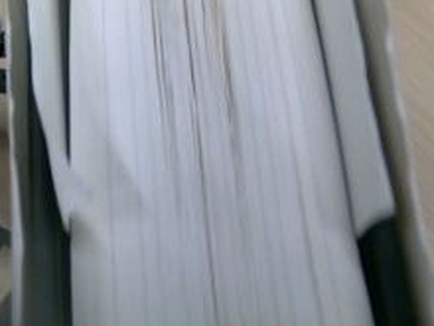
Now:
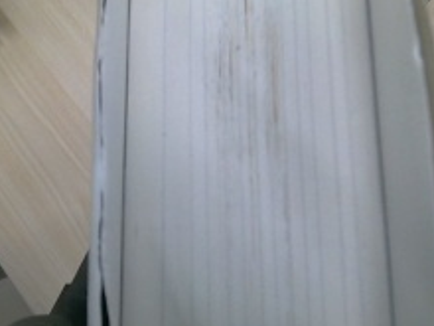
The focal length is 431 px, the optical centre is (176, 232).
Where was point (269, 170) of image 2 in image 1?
out of view
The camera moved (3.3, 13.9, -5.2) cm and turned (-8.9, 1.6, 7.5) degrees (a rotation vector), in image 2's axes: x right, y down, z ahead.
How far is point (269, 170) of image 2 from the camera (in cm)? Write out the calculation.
Match in image 1: out of view, so can't triangulate
Depth by eye ≈ 6.8 cm
